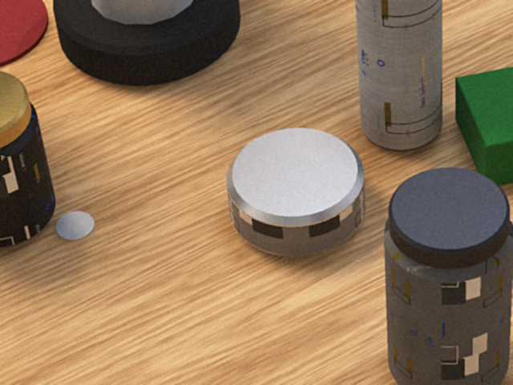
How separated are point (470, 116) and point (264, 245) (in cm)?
15.6

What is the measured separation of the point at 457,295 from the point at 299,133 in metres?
0.222

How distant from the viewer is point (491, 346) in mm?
956

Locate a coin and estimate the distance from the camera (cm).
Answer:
(74, 226), 110.6 cm

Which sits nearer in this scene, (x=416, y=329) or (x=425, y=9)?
(x=416, y=329)

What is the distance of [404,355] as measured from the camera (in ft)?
3.176

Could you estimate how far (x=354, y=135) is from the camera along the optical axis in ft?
3.766

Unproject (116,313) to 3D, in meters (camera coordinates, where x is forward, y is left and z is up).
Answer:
(1.055, 0.084, -0.072)

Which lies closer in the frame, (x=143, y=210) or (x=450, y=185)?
(x=450, y=185)

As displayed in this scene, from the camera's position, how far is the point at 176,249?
1089mm

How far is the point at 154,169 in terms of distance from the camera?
3.739 feet

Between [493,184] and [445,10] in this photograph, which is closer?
[493,184]

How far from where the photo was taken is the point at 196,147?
1151 millimetres

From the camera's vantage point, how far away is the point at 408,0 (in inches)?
41.01

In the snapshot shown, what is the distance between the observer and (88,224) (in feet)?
3.630

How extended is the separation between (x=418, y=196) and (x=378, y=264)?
0.149 m

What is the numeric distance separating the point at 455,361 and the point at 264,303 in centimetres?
14.5

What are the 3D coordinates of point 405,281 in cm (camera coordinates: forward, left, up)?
(92.3, -7.8, -4.7)
